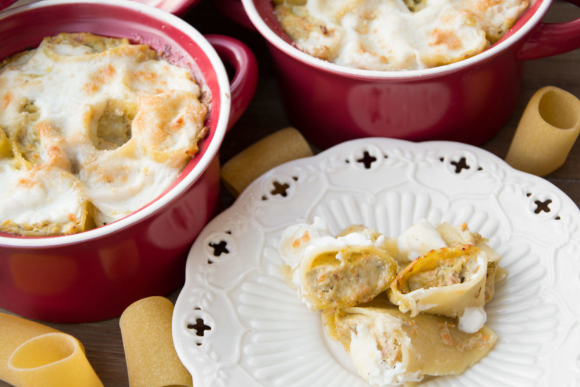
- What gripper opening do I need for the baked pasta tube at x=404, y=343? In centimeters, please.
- ~2.4 centimeters.
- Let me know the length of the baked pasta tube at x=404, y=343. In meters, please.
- ~0.053 meters.
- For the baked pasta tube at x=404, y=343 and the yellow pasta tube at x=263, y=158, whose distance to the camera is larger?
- The yellow pasta tube.
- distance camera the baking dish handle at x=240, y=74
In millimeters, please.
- ~381 millimeters.
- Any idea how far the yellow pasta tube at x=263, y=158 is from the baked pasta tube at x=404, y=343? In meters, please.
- ~0.111 meters.
